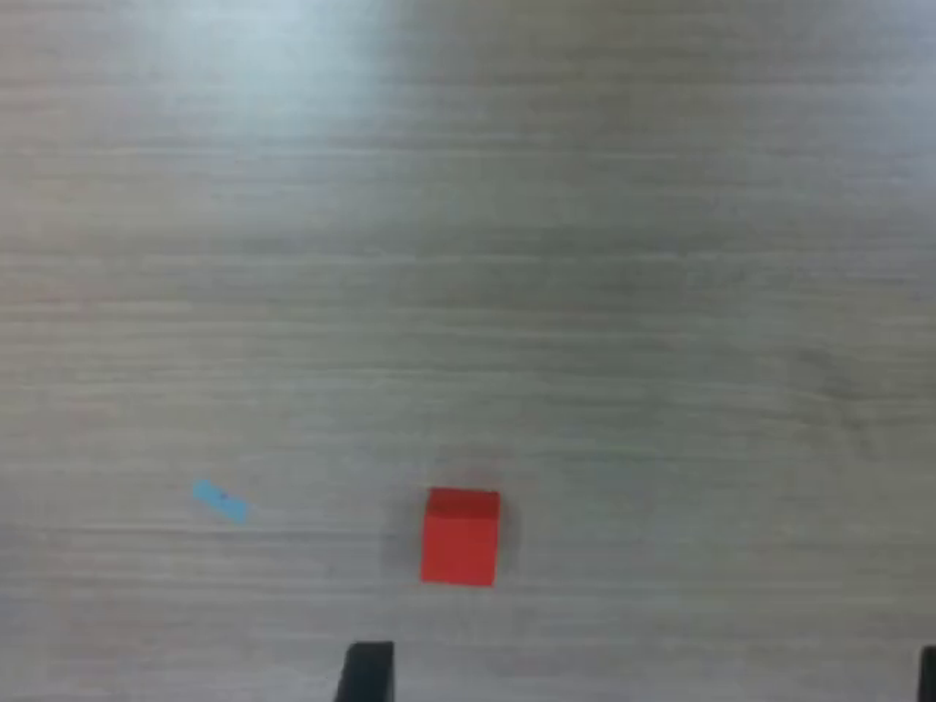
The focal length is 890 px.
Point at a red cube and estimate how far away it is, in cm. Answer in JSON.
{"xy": [462, 518], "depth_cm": 30.6}
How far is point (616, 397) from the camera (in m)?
0.318
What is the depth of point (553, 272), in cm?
30.9
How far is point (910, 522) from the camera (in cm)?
32.3
